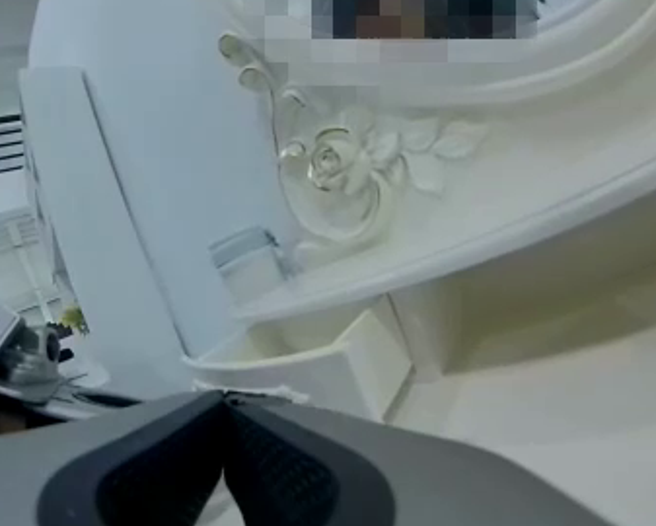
- Work out how far the point at (x=2, y=322) is from the camera's viewpoint. [mm]
- Roughly 65 millimetres.
- Check: the point at (x=8, y=166) nearer than 1000 millimetres to camera? (yes/no)
- no
- From where this photo was taken, how far away is the point at (x=4, y=408) (mm)?
- Looks like 63 millimetres.
- Looking at this photo, what's the depth of the point at (x=370, y=84) (mm)?
- Estimated at 254 millimetres.
